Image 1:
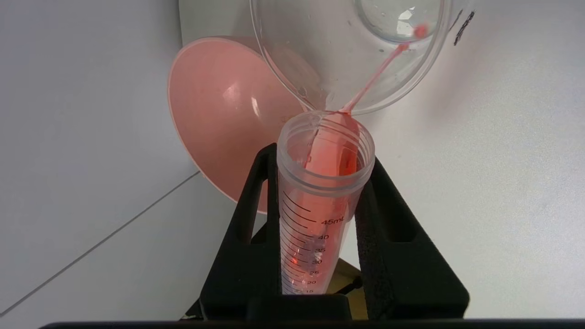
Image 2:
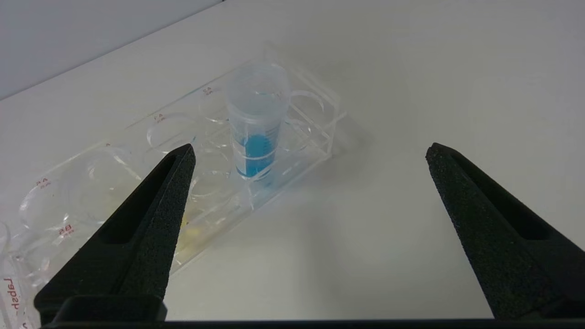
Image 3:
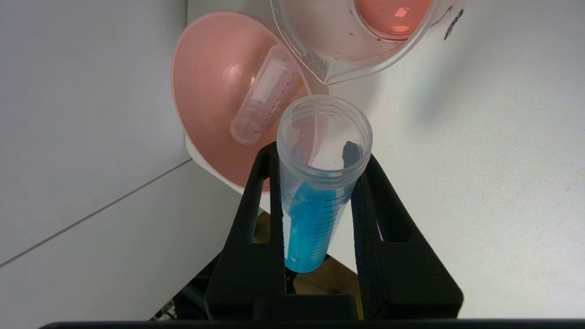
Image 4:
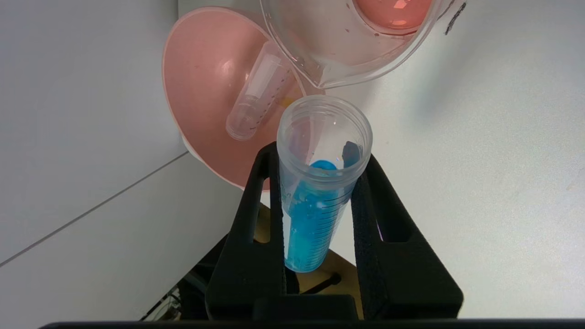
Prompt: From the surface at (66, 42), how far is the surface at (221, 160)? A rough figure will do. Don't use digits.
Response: sixteen centimetres

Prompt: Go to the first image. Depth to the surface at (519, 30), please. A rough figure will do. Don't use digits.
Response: seventeen centimetres

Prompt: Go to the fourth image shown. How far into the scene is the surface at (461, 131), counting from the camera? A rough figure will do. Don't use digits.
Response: twenty-two centimetres

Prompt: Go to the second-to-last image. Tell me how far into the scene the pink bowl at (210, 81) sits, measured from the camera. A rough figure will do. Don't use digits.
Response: twenty-nine centimetres

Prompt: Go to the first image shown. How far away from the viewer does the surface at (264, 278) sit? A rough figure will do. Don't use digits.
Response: seven centimetres

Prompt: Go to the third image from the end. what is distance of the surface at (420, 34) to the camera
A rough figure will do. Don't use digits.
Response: thirty-six centimetres

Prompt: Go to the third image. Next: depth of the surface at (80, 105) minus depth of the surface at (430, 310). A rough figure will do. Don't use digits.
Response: twenty-one centimetres

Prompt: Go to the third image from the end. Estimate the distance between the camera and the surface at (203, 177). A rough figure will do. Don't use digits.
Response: twenty-five centimetres

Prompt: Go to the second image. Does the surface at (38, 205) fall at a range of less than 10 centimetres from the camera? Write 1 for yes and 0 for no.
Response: 0

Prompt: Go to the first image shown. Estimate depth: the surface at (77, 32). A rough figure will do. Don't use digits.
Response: twenty-three centimetres

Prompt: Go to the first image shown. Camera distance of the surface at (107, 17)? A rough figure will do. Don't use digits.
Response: twenty-four centimetres

